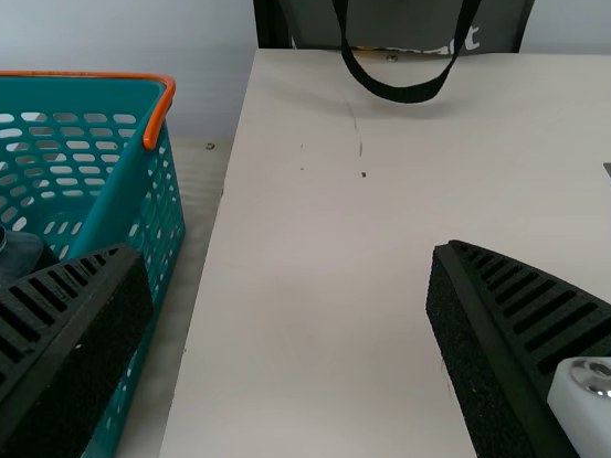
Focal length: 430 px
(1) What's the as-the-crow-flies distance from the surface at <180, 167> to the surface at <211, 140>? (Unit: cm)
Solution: 6.7 cm
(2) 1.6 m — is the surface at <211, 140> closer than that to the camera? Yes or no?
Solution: Yes
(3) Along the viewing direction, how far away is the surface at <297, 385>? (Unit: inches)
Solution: 11.1 in
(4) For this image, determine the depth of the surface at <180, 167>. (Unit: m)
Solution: 0.617 m
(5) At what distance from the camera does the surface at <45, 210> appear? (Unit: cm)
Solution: 55.5 cm
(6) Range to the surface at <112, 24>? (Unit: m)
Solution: 0.699 m
